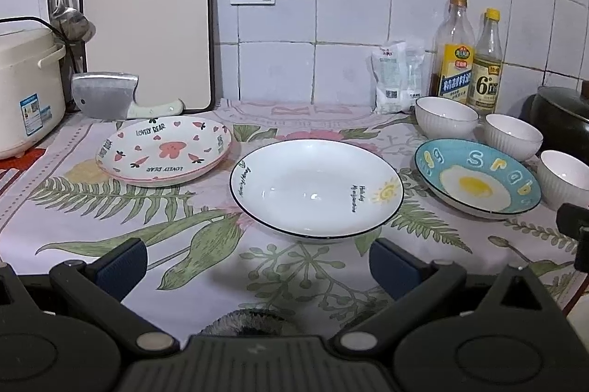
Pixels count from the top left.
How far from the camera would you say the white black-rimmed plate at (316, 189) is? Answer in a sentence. The estimated depth of the white black-rimmed plate at (316, 189) from the camera is 423mm.
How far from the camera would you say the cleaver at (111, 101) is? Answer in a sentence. The estimated depth of the cleaver at (111, 101) from the camera is 652mm.
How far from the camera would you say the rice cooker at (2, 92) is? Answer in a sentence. The estimated depth of the rice cooker at (2, 92) from the camera is 455mm.
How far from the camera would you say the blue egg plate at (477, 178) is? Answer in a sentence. The estimated depth of the blue egg plate at (477, 178) from the camera is 433mm.
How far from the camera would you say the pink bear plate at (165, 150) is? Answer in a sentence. The estimated depth of the pink bear plate at (165, 150) from the camera is 524mm.
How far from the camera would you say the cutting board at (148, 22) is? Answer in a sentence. The estimated depth of the cutting board at (148, 22) from the camera is 607mm.
